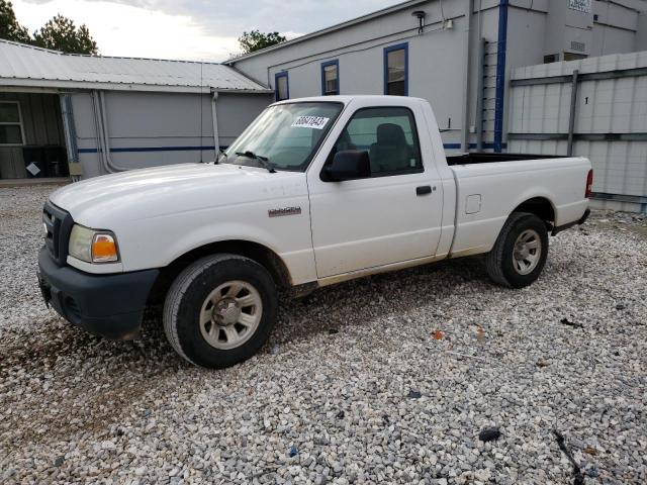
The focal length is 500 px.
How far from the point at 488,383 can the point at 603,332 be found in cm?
148

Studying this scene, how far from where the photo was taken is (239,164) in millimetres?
4289

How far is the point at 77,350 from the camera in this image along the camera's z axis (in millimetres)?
3883

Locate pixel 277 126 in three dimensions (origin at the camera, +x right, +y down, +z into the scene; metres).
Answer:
(-0.40, -1.01, 4.38)

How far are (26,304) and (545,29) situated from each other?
11.2m

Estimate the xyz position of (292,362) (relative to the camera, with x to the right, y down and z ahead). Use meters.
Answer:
(-0.23, 0.88, 3.69)

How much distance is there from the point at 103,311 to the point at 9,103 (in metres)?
17.2

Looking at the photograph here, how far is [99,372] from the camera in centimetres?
356

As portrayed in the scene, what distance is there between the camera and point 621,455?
2.65 metres

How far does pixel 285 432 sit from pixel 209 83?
16.8 metres

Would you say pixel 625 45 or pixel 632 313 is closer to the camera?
pixel 632 313

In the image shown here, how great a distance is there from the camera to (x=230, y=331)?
357 cm

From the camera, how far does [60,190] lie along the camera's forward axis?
157 inches

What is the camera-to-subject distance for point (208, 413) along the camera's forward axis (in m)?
3.06

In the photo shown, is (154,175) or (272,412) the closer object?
(272,412)

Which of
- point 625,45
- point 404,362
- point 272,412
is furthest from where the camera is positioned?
point 625,45

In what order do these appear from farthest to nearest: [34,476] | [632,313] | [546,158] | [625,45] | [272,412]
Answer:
[625,45]
[546,158]
[632,313]
[272,412]
[34,476]

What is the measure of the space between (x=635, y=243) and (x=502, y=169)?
378 centimetres

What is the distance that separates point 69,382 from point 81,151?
13.7 meters

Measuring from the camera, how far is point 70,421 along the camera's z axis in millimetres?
2996

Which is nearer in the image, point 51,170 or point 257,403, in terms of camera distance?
point 257,403

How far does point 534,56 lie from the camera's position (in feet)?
35.9

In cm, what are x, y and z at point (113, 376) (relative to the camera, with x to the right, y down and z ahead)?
(-147, 94, 352)
